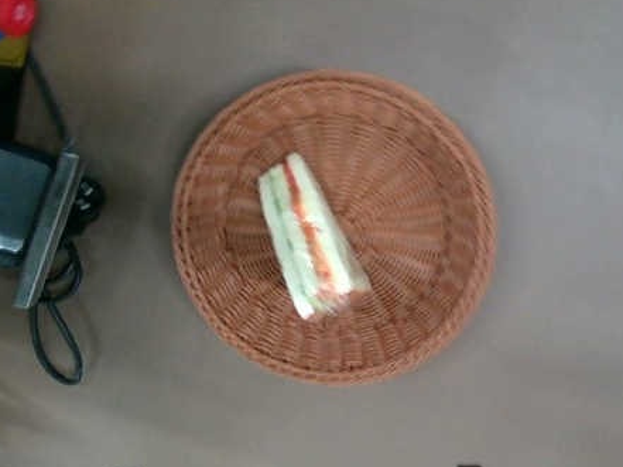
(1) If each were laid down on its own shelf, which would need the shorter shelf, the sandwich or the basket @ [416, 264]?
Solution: the sandwich
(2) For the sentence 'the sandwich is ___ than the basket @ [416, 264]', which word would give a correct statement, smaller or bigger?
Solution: smaller
